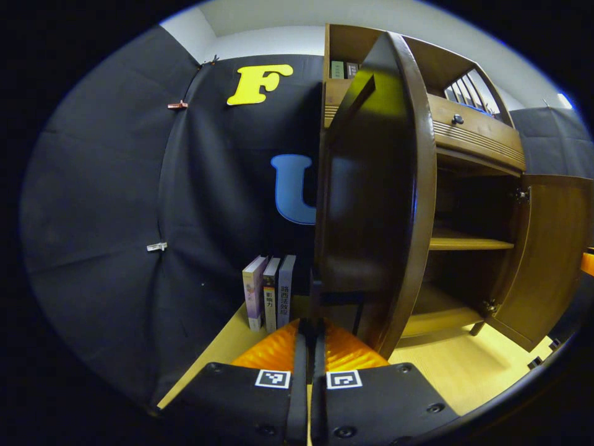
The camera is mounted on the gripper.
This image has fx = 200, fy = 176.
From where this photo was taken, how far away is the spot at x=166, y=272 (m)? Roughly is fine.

0.76 m

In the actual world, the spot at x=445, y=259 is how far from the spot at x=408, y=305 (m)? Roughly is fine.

0.82 m

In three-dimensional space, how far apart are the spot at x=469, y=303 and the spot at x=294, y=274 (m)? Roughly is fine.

0.65 m

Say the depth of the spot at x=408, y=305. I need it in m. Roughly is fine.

0.09 m

